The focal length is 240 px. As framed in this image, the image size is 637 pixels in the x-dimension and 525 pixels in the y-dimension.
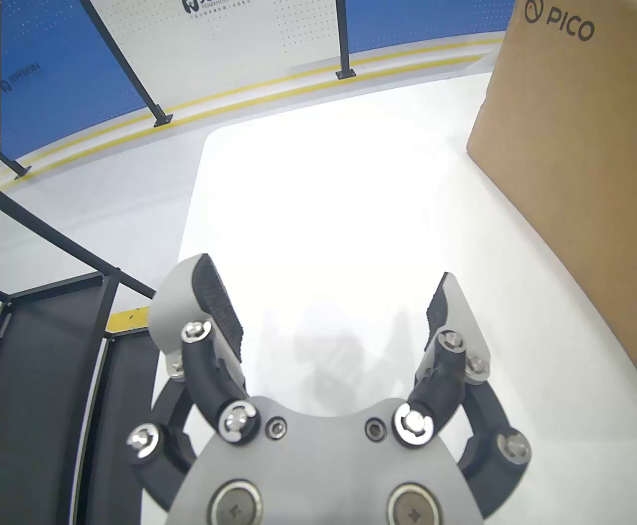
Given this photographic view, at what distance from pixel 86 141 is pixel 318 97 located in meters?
1.971

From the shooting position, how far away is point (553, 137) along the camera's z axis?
0.555 ft

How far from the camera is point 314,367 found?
0.602 ft

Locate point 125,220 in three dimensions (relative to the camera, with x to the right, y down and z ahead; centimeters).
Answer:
(-111.3, -23.6, 128.6)

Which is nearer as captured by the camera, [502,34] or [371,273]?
[371,273]

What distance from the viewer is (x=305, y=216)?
0.873 feet

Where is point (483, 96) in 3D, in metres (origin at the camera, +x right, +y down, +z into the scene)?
(0.231, -0.241, 0.326)

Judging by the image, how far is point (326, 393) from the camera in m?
0.173

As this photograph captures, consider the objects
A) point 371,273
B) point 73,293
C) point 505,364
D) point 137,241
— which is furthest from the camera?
point 137,241

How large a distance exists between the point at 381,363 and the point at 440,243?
0.404 ft

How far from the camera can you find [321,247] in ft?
0.790

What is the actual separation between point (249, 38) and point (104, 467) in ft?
7.527

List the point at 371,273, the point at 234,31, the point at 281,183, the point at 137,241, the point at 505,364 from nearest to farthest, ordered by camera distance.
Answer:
the point at 505,364 → the point at 371,273 → the point at 281,183 → the point at 137,241 → the point at 234,31

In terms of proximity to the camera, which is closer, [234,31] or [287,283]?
[287,283]

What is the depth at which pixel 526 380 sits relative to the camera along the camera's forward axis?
0.157 metres

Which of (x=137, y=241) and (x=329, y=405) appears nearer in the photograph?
(x=329, y=405)

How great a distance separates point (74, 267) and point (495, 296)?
69.76 inches

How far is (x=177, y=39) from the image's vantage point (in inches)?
56.91

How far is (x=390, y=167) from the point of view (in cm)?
28.2

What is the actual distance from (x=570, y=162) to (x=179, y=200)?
60.09 inches

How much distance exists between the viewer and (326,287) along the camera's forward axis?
0.716 ft

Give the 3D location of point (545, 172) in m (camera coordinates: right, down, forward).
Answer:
(0.183, -0.075, 0.185)

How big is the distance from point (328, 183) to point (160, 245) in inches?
46.46
